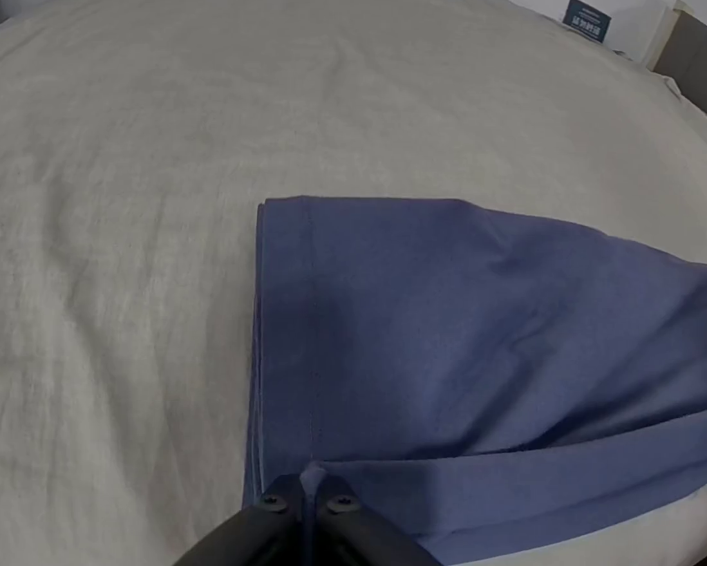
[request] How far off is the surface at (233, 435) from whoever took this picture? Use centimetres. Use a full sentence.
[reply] The estimated depth of the surface at (233, 435) from the camera is 11.6 centimetres.
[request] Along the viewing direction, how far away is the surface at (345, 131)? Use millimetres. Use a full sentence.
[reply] The z-distance from the camera to the surface at (345, 131) is 227 millimetres.
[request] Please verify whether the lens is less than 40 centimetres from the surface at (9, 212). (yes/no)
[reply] yes
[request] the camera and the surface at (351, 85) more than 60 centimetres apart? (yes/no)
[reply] no
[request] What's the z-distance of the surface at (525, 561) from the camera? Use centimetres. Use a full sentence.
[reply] The camera is separated from the surface at (525, 561) by 11.4 centimetres.
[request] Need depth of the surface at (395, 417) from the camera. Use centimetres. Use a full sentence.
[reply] The surface at (395, 417) is at a depth of 13.3 centimetres.
